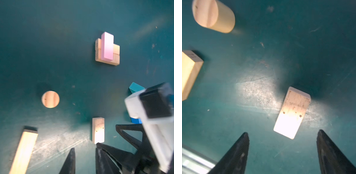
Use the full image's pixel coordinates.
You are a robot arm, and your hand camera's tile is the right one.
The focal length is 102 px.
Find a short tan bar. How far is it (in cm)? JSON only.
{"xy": [292, 112], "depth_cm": 12.7}
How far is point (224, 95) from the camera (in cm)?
15.6
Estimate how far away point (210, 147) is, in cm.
18.4
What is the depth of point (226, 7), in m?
0.115
